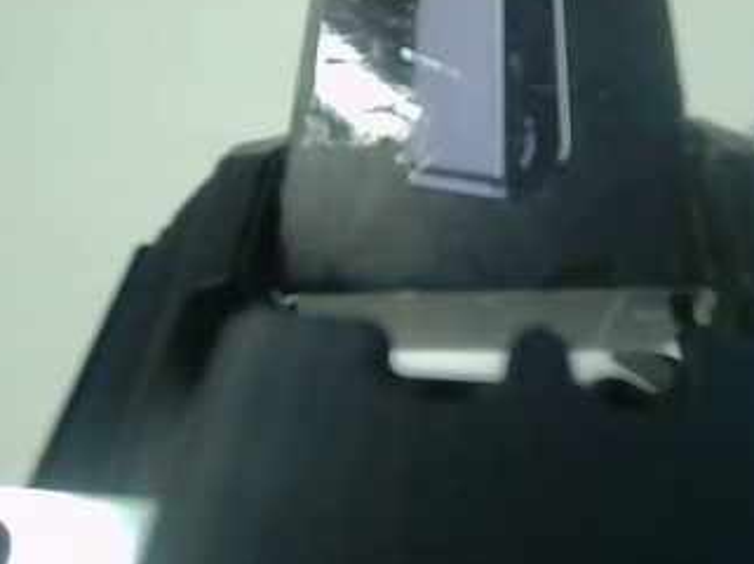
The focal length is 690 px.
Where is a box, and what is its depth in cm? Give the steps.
Position in the image: (485, 144)
Edge pixels: (311, 25), (668, 15)
Size in the image = √((668 - 311)² + (25 - 15)²) = 357 px
True size ≈ 5.2 cm
Distance = focal length × true size / size in the image = 690 × 5.2 / 357 = 10.1 cm
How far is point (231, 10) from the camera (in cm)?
39.9
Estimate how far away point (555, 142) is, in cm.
9.2
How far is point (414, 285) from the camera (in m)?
0.084
